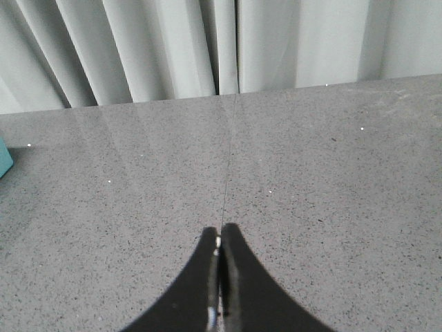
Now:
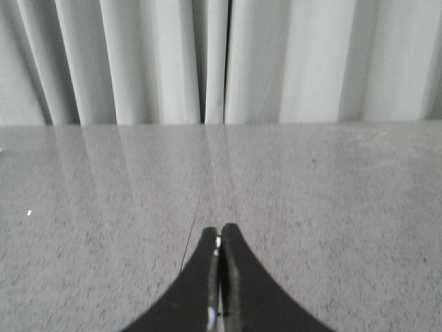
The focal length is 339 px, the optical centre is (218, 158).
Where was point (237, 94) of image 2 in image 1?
[251, 63]
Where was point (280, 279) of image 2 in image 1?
[306, 286]
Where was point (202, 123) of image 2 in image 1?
[217, 93]
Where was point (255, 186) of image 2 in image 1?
[276, 176]
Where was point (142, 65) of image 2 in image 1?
[149, 40]
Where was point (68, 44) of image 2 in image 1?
[71, 28]
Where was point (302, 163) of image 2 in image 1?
[321, 142]
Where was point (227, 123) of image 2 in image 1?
[243, 91]
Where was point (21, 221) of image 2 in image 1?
[68, 232]
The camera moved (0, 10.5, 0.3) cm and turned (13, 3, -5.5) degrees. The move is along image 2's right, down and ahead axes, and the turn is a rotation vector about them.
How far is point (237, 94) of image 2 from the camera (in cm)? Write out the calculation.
Match in image 1: (251, 63)
Lens distortion: small
With the camera's turn undone = (251, 63) rotated by (-13, -3, 5.5) degrees = (237, 145)
Parallax in y = 145 - 94 = 51 px
Pixels from centre = 145 - 158 = -13 px
Depth = (focal length × move down - pixels from centre × move ahead) / parallax = (339 × 10.5 - (-13) × 0.3) / 51 = (3559.5 - (-3.9)) / 51 = 3563.4 / 51 = 69.9 cm
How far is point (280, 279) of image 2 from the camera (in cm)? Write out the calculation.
Match in image 1: (306, 286)
Lens distortion: small
With the camera's turn undone = (306, 286) rotated by (-13, -3, 5.5) degrees = (279, 390)
Parallax in y = 390 - 279 = 111 px
Pixels from centre = 390 - 158 = 232 px
Depth = (focal length × move down - pixels from centre × move ahead) / parallax = (339 × 10.5 - 232 × 0.3) / 111 = (3559.5 - 69.6) / 111 = 3489.9 / 111 = 31.4 cm
